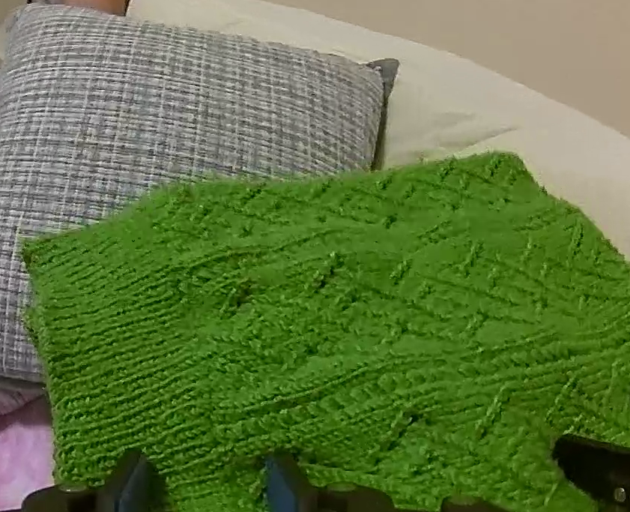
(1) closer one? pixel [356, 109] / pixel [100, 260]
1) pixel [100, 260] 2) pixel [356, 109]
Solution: 1
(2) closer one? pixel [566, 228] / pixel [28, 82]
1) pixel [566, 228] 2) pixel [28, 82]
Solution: 1
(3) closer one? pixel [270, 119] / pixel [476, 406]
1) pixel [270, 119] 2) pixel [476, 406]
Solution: 2
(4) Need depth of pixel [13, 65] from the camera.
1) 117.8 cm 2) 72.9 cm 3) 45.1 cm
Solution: 3
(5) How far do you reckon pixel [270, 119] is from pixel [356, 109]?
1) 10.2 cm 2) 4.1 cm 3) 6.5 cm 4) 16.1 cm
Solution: 1
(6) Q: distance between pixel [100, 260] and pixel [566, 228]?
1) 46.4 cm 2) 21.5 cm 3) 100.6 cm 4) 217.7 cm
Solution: 2
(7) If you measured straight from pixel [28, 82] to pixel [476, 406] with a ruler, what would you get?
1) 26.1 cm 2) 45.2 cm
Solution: 2
